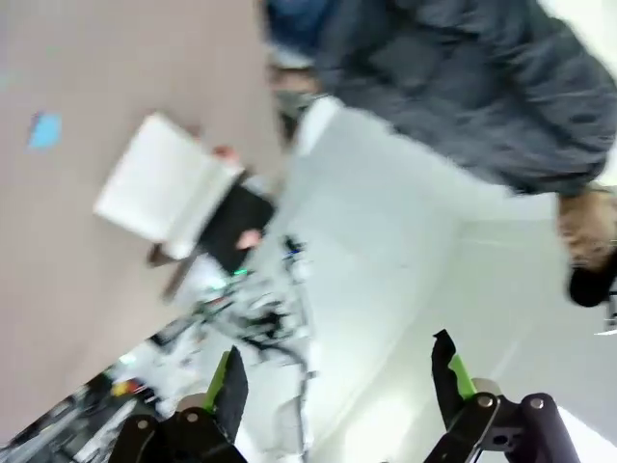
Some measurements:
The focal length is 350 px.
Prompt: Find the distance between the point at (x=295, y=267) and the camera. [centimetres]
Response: Looks like 228.8 centimetres.

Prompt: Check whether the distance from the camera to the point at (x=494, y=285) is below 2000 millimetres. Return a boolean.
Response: False

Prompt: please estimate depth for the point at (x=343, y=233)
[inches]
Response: The point at (x=343, y=233) sits about 157.3 inches away.

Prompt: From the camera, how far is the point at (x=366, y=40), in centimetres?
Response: It's roughly 51.1 centimetres from the lens.

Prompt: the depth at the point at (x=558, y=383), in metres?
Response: Depth: 1.641 metres.

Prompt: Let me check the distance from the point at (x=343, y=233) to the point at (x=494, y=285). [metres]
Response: roughly 1.767 metres

